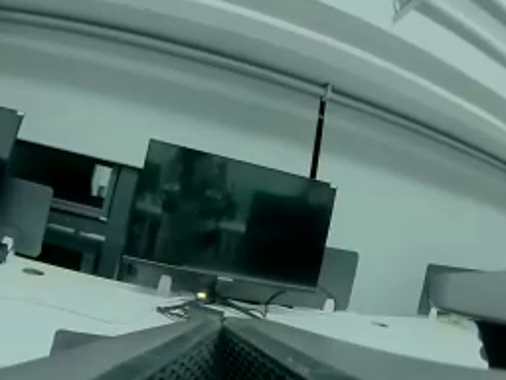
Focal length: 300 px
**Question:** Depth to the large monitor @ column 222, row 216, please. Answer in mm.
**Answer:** 854 mm

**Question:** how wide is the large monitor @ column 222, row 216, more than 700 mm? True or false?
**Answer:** false

